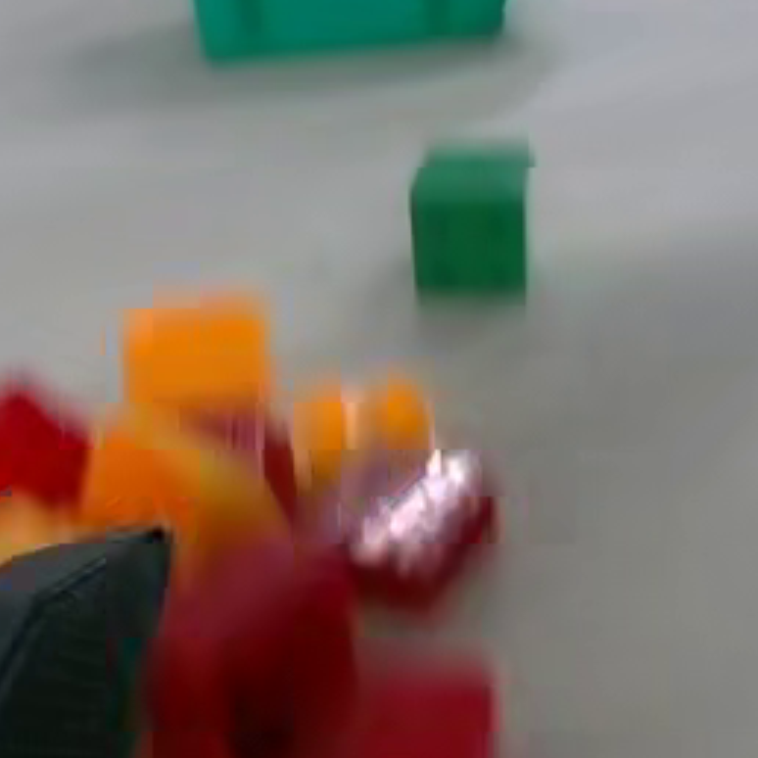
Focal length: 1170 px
Exceeds 48mm in width: the green block?
no
Give me the range from the camera to the green block. In mm, please.
323mm
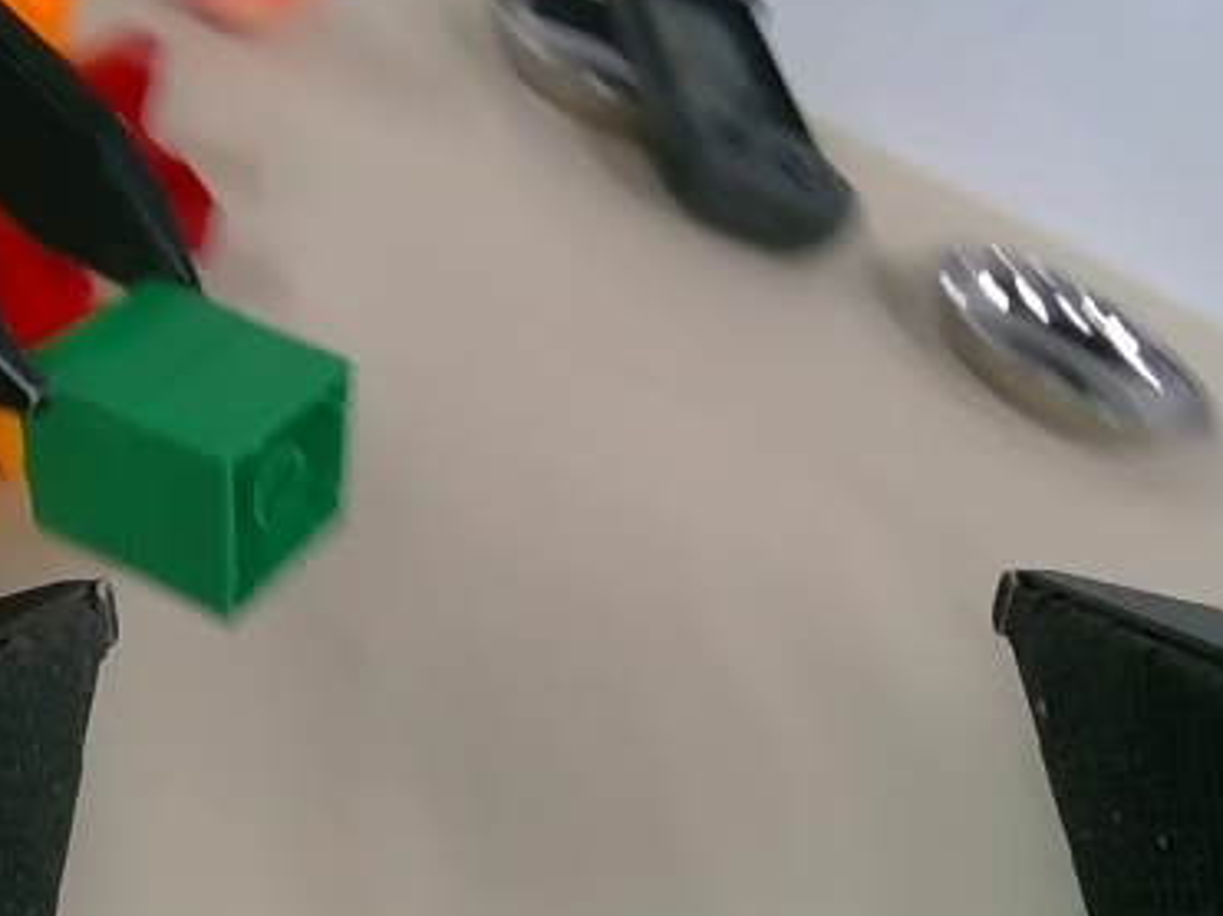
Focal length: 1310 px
Give me the range from the camera to the green block seen at 192,429. In mm, please.
182mm
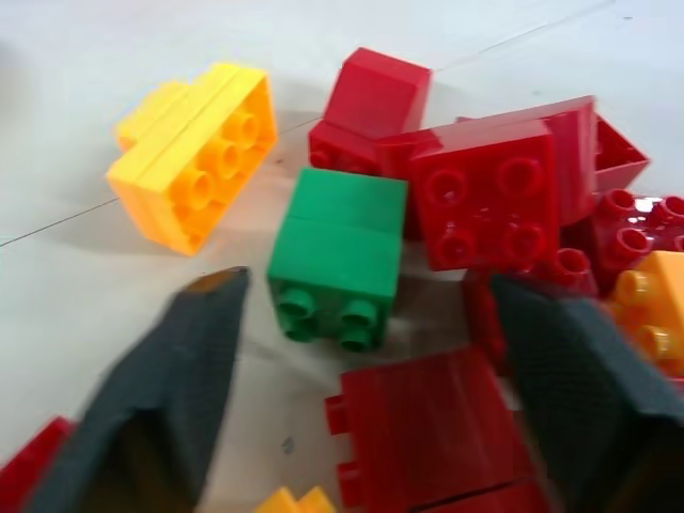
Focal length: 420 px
Give me the range from the camera to the green block seen at 333,269. In mm, please.
102mm
